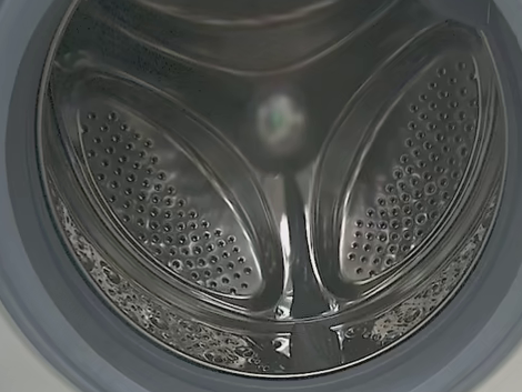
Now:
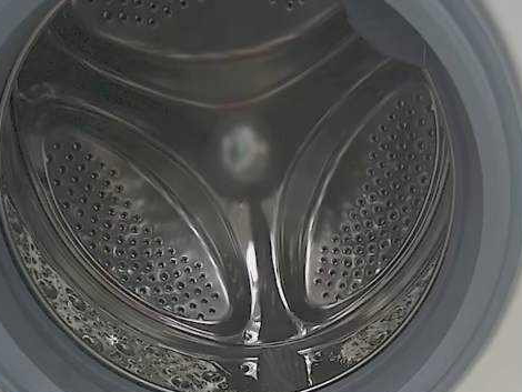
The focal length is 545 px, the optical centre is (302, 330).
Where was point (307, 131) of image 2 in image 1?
[345, 101]
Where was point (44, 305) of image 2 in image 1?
[86, 276]
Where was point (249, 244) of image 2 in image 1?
[282, 218]
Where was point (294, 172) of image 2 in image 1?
[331, 143]
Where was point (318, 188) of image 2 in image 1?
[355, 159]
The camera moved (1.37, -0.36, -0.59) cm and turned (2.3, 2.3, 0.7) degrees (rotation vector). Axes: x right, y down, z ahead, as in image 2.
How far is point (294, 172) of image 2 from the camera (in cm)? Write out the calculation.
Match in image 1: (331, 143)
Lens distortion: small
Corrected for the turn = (331, 143) rotated by (-2.3, -2.3, -0.7) degrees = (307, 167)
Parallax in x = 307 - 294 = 13 px
Pixels from centre = 307 - 302 = 5 px
Depth = (focal length × move right - pixels from centre × move ahead) / parallax = (545 × 1.37 - 5 × (-0.59)) / 13 = (746.65 - (-2.95)) / 13 = 749.6 / 13 = 57.7 cm
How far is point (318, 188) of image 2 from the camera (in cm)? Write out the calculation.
Match in image 1: (355, 159)
Lens distortion: small
Corrected for the turn = (355, 159) rotated by (-2.3, -2.3, -0.7) degrees = (331, 183)
Parallax in x = 331 - 318 = 13 px
Pixels from centre = 331 - 302 = 29 px
Depth = (focal length × move right - pixels from centre × move ahead) / parallax = (545 × 1.37 - 29 × (-0.59)) / 13 = (746.65 - (-17.11)) / 13 = 763.76 / 13 = 58.8 cm
